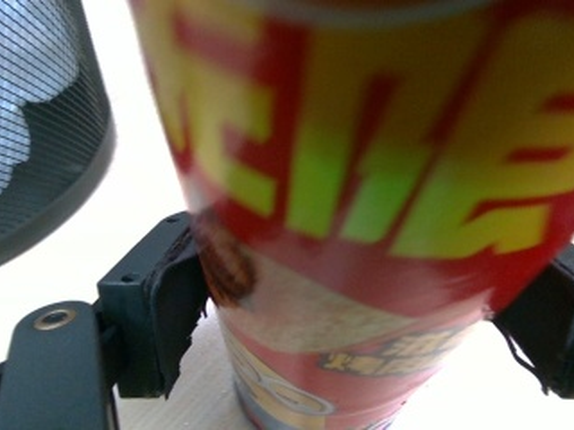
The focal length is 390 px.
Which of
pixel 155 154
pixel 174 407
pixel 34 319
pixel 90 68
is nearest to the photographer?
pixel 34 319

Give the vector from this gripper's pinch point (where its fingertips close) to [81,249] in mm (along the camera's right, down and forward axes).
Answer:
(-117, 9, 83)

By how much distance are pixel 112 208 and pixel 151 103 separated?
0.10 metres

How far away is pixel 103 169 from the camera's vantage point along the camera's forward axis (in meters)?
0.22

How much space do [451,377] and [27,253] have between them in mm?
202

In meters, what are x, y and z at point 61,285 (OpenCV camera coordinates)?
(-0.102, 0.032, 0.183)

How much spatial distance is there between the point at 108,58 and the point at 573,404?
359 millimetres

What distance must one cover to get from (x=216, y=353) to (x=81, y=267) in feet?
0.26

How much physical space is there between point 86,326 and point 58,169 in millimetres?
156

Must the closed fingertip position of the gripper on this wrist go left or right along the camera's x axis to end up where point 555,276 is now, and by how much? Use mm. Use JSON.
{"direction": "right", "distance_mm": 36}

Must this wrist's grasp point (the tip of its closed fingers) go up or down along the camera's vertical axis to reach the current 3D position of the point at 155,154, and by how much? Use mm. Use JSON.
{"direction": "up", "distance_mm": 44}

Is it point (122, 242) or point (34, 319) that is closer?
point (34, 319)

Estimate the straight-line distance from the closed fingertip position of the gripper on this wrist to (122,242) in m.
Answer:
0.13

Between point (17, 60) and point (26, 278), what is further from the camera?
point (26, 278)

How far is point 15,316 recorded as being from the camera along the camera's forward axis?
17.3 cm

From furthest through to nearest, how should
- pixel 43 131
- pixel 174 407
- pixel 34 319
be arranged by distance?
1. pixel 43 131
2. pixel 174 407
3. pixel 34 319

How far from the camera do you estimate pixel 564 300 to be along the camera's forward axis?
0.07 metres

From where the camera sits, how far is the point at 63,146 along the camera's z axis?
0.633ft

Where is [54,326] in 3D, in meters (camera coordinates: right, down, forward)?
(-0.037, 0.018, 0.064)

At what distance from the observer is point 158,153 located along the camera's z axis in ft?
0.79

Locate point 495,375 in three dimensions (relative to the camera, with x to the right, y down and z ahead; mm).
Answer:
(90, 69, 161)

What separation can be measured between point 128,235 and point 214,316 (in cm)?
6.5

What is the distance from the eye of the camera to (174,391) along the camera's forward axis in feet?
0.51

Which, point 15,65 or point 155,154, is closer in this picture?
point 15,65

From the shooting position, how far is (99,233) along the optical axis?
0.662 feet

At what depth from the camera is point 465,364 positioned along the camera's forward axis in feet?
0.54

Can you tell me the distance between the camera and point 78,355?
0.190 ft
